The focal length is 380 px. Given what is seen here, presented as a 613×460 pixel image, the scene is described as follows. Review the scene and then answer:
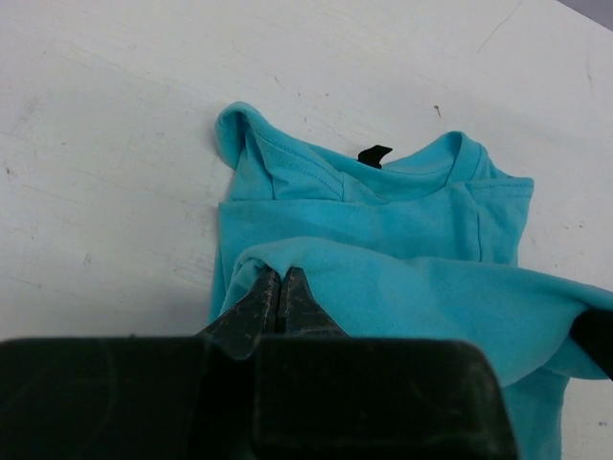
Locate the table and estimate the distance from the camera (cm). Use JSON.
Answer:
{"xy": [105, 144], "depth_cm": 22.0}

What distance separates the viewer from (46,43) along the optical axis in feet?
0.729

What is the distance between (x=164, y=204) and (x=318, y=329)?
0.164 meters

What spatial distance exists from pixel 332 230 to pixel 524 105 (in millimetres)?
217

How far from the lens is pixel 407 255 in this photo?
0.243m

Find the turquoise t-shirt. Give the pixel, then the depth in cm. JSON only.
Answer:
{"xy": [384, 220], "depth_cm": 24.2}

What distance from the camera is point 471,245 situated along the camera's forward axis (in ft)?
0.808

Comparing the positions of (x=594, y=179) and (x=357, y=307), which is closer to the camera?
(x=357, y=307)

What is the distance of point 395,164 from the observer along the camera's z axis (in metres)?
0.264

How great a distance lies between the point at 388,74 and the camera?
282 mm

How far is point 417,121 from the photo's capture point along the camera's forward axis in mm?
280

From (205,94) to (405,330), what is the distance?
18.7cm

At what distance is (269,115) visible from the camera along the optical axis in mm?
250

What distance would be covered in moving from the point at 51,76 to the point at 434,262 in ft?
0.783

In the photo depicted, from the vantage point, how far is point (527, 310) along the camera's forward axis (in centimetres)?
17.4

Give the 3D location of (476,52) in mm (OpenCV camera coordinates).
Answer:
(148, -151, 311)

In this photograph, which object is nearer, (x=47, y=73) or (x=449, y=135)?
(x=47, y=73)

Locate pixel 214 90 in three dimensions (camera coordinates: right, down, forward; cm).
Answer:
(-5.5, -9.3, 24.4)

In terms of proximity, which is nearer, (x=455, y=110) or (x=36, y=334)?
(x=36, y=334)
